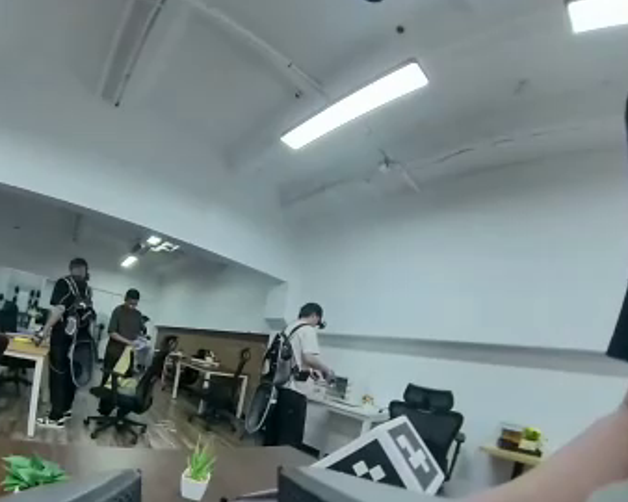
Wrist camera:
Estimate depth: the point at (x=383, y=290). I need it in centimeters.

~317.9cm

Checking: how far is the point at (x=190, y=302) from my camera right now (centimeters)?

~495.5cm

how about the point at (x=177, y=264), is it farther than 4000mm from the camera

yep

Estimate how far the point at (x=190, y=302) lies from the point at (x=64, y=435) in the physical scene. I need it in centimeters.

~365.0cm

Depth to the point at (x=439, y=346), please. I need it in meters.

~2.694m

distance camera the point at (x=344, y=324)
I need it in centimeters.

~329.3cm

